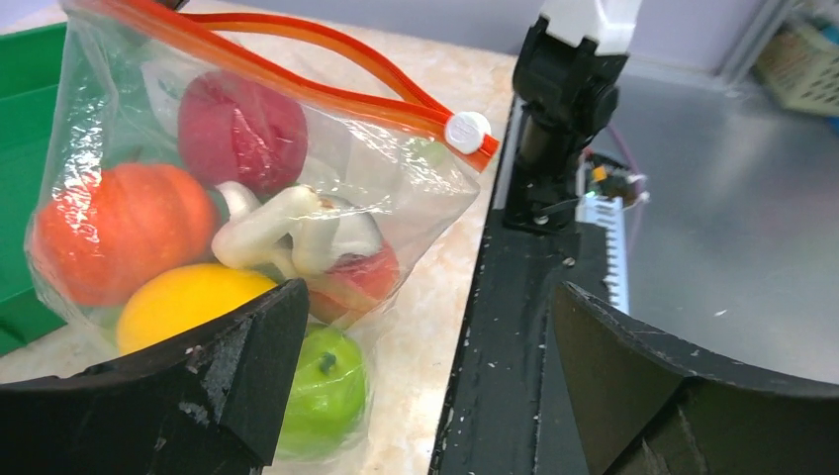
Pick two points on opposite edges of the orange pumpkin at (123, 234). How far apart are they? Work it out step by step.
Physical size ≈ 5.6 cm
Edge pixels: (88, 174), (150, 279)
Size in pixels = sqrt((150 - 88)^2 + (279 - 174)^2) = 122 px
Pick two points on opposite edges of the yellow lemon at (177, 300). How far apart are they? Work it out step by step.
Physical size ≈ 6.2 cm
Edge pixels: (117, 326), (247, 271)
Size in pixels = sqrt((247 - 117)^2 + (326 - 271)^2) = 141 px
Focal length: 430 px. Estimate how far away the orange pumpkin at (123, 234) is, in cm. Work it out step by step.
Depth = focal length * physical size / size in pixels = 430 * 5.6 / 122 = 19.7 cm
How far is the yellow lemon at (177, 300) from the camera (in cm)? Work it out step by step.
Depth = focal length * physical size / size in pixels = 430 * 6.2 / 141 = 18.9 cm
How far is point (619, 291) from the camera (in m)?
0.372
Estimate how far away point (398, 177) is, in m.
0.184
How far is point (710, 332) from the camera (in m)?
0.356
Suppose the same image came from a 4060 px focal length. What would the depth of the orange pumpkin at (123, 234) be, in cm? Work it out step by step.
Depth = focal length * physical size / size in pixels = 4060 * 5.6 / 122 = 186.4 cm
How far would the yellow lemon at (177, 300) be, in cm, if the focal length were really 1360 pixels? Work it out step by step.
Depth = focal length * physical size / size in pixels = 1360 * 6.2 / 141 = 59.8 cm
